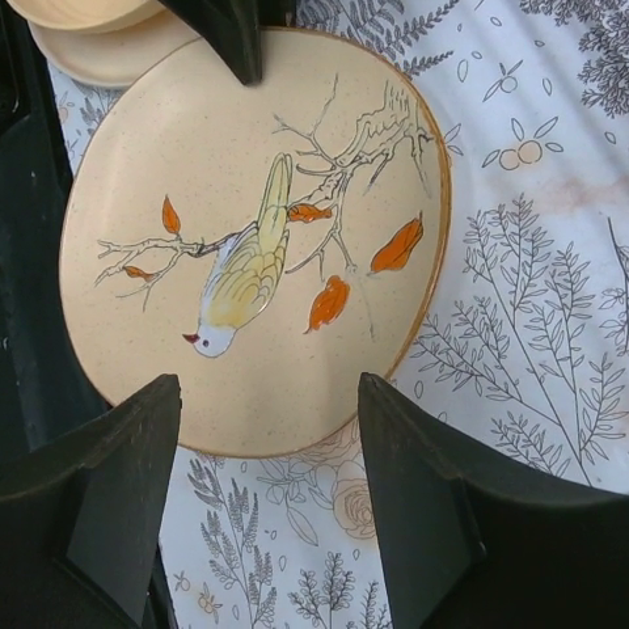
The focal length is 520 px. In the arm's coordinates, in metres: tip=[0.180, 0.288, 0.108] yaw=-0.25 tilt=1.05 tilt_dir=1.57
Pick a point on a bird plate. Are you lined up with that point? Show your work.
Bird plate: pixel (256, 229)
Spot straight below the gripper: (344, 386)
Offset right in the image ≈ -0.044 m
Offset up in the image ≈ 0.074 m
Image right, in the arm's axes = (cos(yaw), sin(yaw)) = (cos(-0.25), sin(-0.25)) = (0.969, -0.247)
Image up, in the arm's axes = (-sin(yaw), cos(yaw)) = (0.247, 0.969)
Move = offset right · image right + offset up · image up = -0.044 · (0.969, -0.247) + 0.074 · (0.247, 0.969) = (-0.024, 0.083) m
Target = tip + move = (0.180, 0.288) + (-0.024, 0.083) = (0.156, 0.371) m
Distance to move = √((-0.024)² + 0.083²) = 0.086 m
Lined up (within 0.02 m)? 0.086 ≥ 0.02, so no
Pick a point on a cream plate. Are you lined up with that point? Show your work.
Cream plate: pixel (108, 59)
Spot straight below the gripper: (344, 386)
Offset right in the image ≈ -0.134 m
Offset up in the image ≈ 0.186 m
Image right, in the arm's axes = (cos(yaw), sin(yaw)) = (cos(-0.25), sin(-0.25)) = (0.969, -0.247)
Image up, in the arm's axes = (-sin(yaw), cos(yaw)) = (0.247, 0.969)
Move = offset right · image right + offset up · image up = -0.134 · (0.969, -0.247) + 0.186 · (0.247, 0.969) = (-0.084, 0.213) m
Target = tip + move = (0.180, 0.288) + (-0.084, 0.213) = (0.096, 0.501) m
Distance to move = √((-0.084)² + 0.213²) = 0.229 m
Lined up (within 0.02 m)? 0.229 ≥ 0.02, so no
